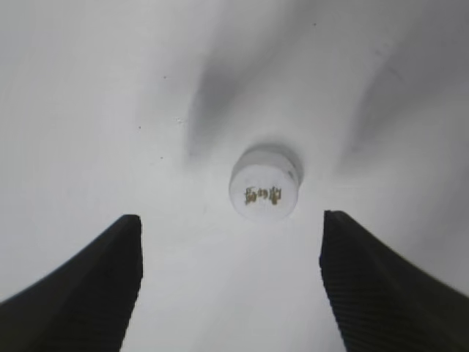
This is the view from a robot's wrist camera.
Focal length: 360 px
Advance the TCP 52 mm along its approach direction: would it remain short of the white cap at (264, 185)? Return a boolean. False
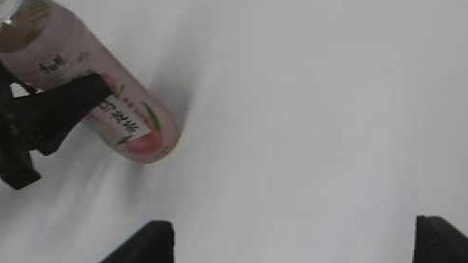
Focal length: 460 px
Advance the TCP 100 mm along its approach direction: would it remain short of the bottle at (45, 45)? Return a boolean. True
